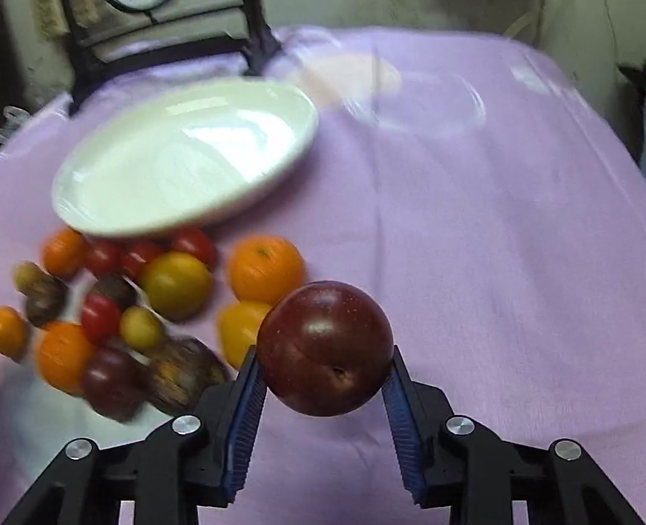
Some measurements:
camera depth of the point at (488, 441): 7 cm
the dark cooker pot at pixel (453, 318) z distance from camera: not in the image
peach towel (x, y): not in this picture
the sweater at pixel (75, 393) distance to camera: not in this picture
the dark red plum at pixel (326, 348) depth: 10 cm
